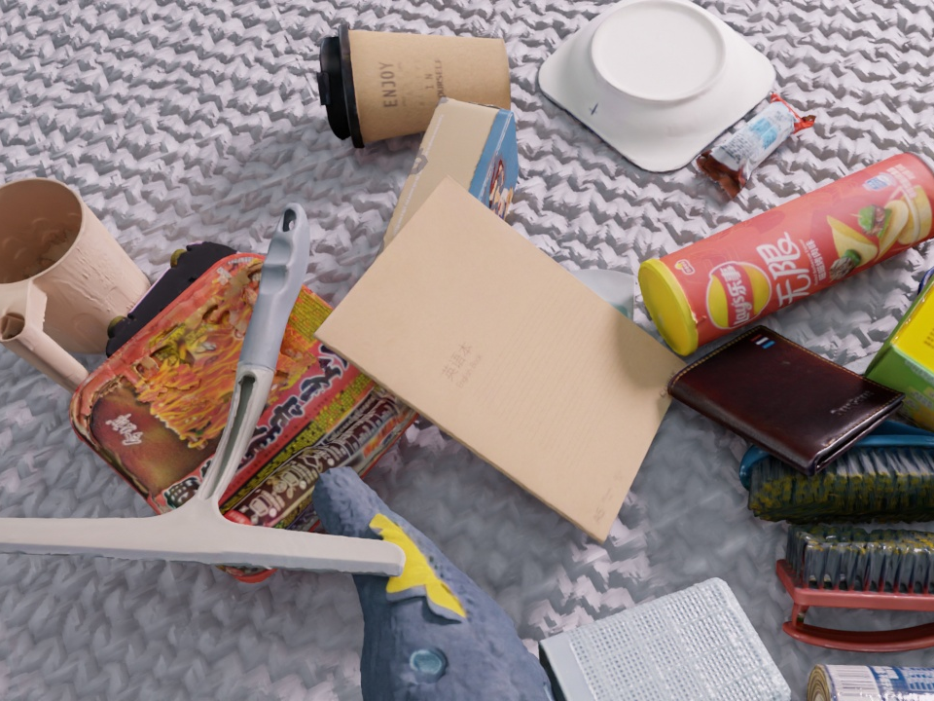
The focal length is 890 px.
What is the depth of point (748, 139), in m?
0.692
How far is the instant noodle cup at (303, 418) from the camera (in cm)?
58.0
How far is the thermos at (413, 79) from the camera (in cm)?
70.1
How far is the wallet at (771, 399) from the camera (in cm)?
57.9
